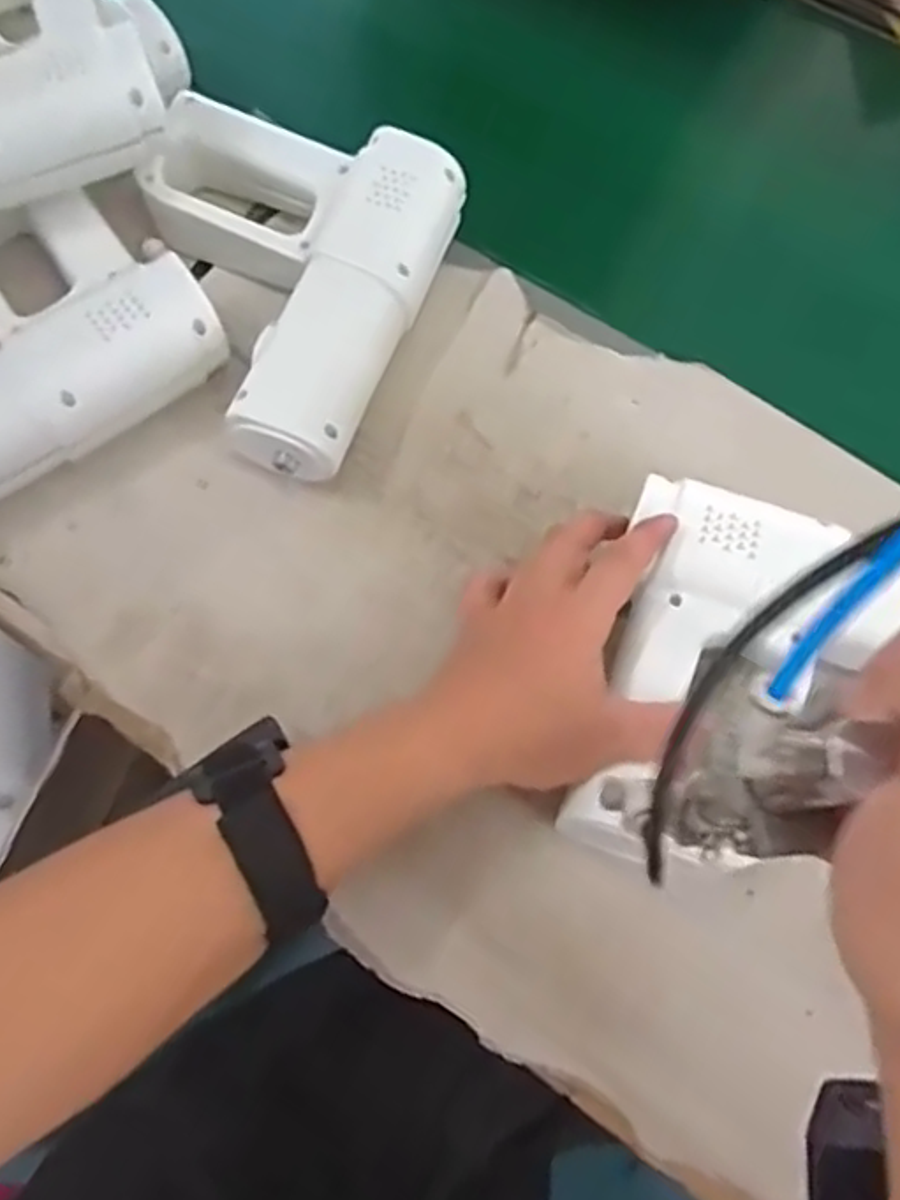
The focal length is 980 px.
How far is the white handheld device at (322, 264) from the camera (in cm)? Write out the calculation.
Endpoints: (403, 130), (240, 456)
Physical size ≈ 20.8 cm
Size in pixels = √((403 − 240)² + (456 − 130)²) = 364 px
Depth = focal length × physical size / size in pixels = 980 × 20.8 / 364 = 56.0 cm
